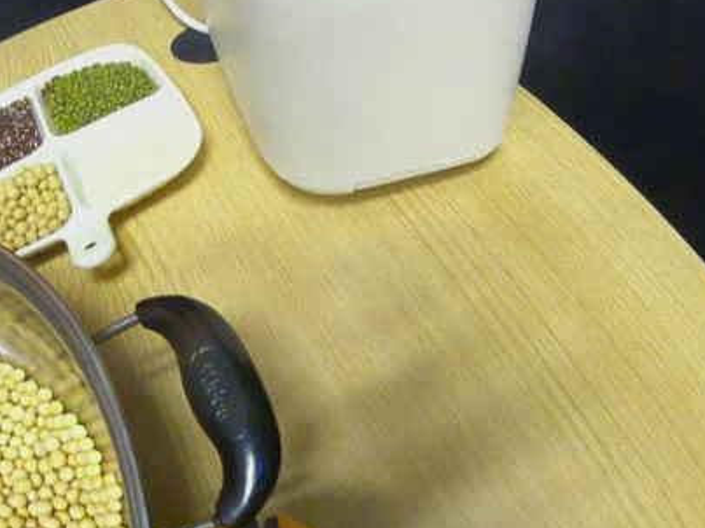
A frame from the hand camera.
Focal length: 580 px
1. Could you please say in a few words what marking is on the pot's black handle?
Raised lettering
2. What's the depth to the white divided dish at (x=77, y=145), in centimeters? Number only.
26.7
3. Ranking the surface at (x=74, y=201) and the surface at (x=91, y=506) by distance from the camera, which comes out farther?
surface at (x=74, y=201)
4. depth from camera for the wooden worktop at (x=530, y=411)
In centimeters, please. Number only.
20.1
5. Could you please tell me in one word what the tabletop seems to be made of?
Wood
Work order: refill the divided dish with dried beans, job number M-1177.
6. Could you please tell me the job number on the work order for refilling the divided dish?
Job number M-1177
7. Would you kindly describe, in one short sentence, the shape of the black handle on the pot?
It is a curved, arched shape.
